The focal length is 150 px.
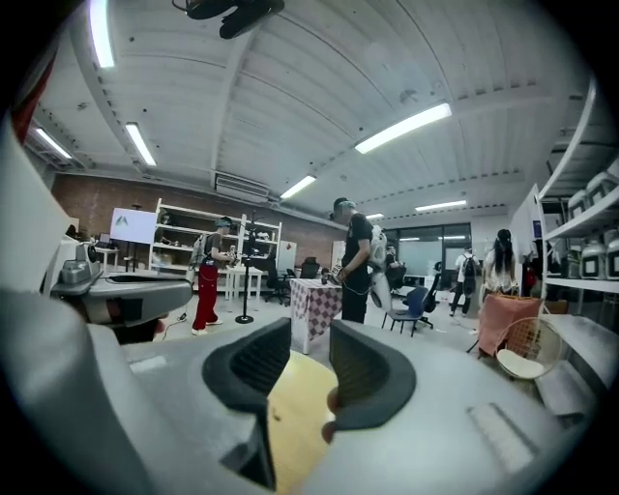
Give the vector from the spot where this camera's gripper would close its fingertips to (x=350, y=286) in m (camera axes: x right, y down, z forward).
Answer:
(0.344, 0.292, 1.077)

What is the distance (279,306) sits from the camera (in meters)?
2.949

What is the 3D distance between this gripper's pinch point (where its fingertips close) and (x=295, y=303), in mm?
1734

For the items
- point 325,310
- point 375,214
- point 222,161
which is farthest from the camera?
point 375,214

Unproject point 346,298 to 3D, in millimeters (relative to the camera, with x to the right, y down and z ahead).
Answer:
(314, 458, 1210)

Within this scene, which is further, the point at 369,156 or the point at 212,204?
the point at 212,204

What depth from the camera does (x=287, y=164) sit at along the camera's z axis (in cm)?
262.7

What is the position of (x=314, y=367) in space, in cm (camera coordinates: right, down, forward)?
(1.3, 40.3, 39.6)

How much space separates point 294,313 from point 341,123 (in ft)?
8.426

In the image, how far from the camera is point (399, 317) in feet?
5.336

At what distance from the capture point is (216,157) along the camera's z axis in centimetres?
201.0

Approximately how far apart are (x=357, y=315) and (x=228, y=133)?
297.4cm

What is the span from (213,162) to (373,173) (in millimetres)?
3119

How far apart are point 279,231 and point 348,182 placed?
2.168 meters

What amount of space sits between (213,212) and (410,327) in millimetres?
5037

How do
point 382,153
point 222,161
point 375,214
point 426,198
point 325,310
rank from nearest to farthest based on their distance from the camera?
point 325,310
point 382,153
point 222,161
point 426,198
point 375,214

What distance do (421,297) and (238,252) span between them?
142.44 inches

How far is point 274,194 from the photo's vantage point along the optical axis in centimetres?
405.6

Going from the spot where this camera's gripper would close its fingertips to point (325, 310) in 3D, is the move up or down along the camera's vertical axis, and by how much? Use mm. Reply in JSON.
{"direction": "down", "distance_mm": 655}

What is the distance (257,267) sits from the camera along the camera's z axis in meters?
3.658

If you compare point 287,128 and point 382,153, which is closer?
point 287,128

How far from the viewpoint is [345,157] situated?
2.144 m

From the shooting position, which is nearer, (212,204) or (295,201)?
(212,204)

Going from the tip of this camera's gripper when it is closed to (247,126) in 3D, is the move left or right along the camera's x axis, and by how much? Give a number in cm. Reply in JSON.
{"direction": "left", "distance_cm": 91.9}

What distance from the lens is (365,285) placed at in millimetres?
1173

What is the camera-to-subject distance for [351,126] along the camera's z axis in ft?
5.219

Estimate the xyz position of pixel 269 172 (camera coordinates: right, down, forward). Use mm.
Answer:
(-913, -1619, 2915)
